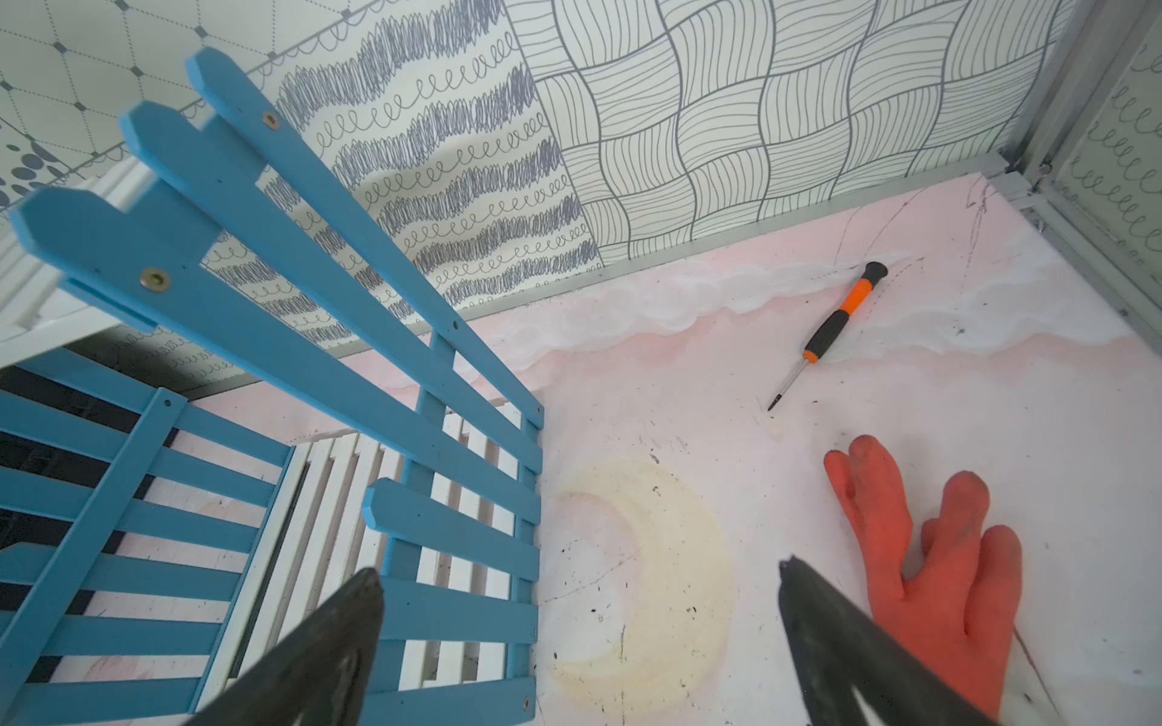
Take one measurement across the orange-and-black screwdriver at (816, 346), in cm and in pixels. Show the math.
Actual size ≈ 14.4 cm
Opposite edges: (767, 410), (881, 263)
Size in the image = √((881 − 767)² + (410 − 263)²) = 186 px
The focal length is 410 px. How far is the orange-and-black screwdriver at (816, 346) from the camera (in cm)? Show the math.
Distance from the camera = focal length × actual size / size in the image = 410 × 14.4 / 186 = 31.7 cm
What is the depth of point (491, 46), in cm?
29.6
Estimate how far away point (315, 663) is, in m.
0.073
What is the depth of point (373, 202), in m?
0.391
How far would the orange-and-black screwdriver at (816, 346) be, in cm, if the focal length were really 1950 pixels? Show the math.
Distance from the camera = focal length × actual size / size in the image = 1950 × 14.4 / 186 = 151.0 cm
